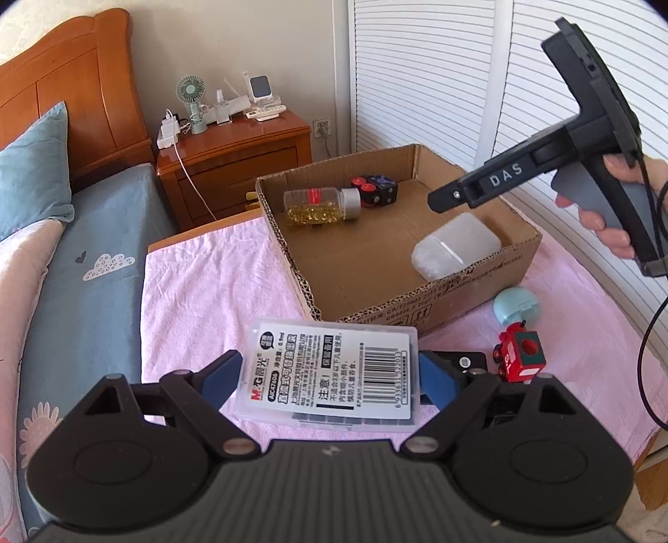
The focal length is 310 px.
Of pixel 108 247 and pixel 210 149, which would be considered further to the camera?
pixel 210 149

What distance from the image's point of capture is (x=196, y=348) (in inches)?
11.58

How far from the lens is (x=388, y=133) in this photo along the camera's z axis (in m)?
1.075

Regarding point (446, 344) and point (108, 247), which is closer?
point (446, 344)

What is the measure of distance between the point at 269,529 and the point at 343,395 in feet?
0.320

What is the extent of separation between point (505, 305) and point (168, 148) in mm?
998

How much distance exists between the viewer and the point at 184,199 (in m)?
0.846

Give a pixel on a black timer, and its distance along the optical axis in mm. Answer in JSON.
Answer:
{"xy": [467, 361], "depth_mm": 259}

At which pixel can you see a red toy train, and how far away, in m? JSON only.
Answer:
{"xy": [519, 355], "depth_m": 0.217}

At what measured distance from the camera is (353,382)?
0.137m

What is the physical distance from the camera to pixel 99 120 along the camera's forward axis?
27.24 inches

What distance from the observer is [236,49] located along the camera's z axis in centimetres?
90.0

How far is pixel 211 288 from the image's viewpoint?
0.348 metres

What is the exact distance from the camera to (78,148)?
704mm

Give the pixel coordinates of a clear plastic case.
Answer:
(334, 359)

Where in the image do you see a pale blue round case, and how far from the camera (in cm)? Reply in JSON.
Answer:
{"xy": [515, 305], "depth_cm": 28.3}

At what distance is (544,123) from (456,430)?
667mm

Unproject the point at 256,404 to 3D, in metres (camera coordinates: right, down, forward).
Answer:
(-0.033, 0.055, 0.128)

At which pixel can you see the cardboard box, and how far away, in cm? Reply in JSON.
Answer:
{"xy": [438, 300], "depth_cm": 25.2}

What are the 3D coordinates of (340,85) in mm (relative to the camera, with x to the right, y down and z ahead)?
(43, -841, 1159)

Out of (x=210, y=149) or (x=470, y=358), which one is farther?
(x=210, y=149)

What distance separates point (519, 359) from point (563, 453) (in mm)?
202
